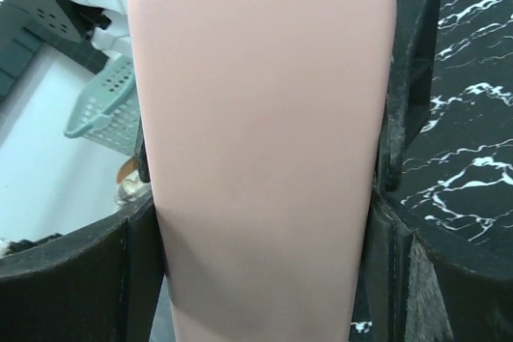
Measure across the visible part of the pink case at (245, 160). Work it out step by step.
Physical span ≈ 6.5 cm
Opposite edges: (148, 160), (374, 160)
Span in the image = 374 − 148 = 226 px
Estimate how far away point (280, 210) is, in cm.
11.6
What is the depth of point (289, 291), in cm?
12.5
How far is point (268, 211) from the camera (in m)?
0.12
